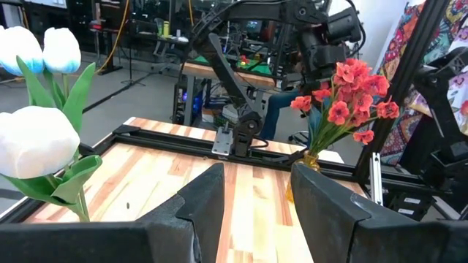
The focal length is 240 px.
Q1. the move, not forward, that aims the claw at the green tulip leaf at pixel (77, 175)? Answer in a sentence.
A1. To point right at the green tulip leaf at pixel (77, 175), I need to shift 109 mm to the left and 19 mm down.

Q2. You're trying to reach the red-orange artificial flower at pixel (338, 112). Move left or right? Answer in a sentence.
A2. In this image, the red-orange artificial flower at pixel (338, 112) sits on the gripper's right.

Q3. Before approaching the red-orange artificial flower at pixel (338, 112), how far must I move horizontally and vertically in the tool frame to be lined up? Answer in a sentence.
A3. In the tool frame, pointing the fingers straight at the red-orange artificial flower at pixel (338, 112) calls for a shift of 162 mm to the right and 47 mm down.

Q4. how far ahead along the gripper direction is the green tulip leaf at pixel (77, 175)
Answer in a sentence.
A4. Measured along the approach axis, the fingertips are short of the green tulip leaf at pixel (77, 175) by 31 mm.

